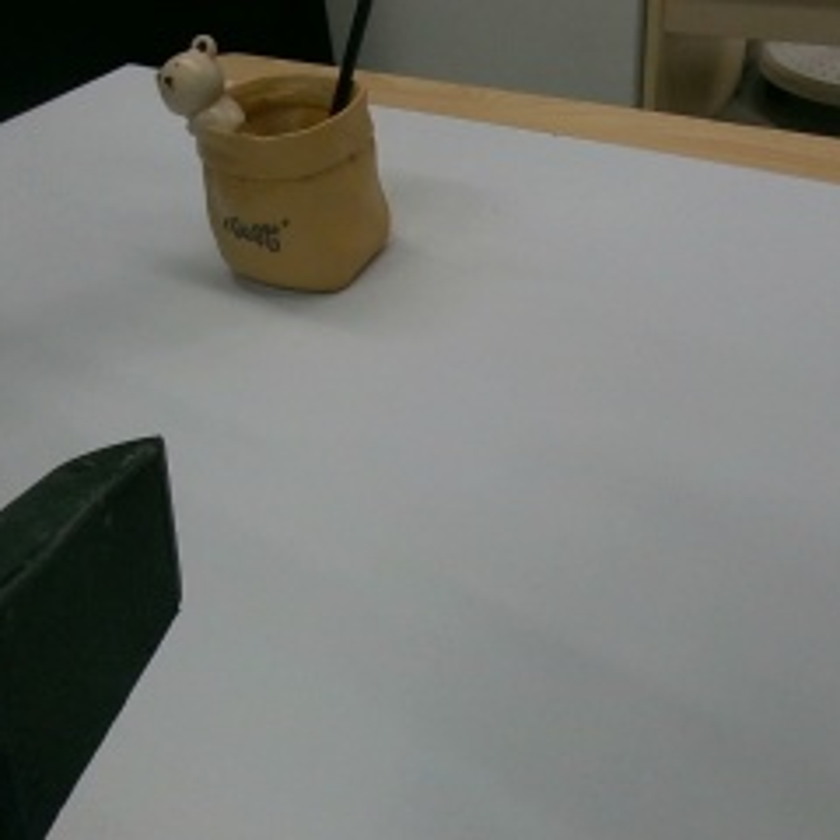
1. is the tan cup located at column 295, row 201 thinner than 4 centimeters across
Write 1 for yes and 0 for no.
0
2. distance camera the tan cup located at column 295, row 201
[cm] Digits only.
32.2
